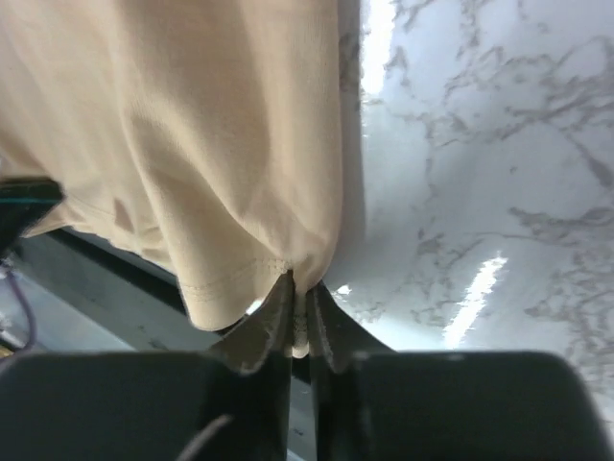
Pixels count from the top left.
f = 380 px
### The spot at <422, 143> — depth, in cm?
~9.5 cm.

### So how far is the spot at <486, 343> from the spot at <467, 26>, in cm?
~9.7 cm.

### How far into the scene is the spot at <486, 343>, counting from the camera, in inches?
~4.9 in.

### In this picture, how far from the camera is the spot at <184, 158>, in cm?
~13.3 cm.

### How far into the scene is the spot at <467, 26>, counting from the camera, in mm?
~75 mm.

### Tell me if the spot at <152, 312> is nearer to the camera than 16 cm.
No.

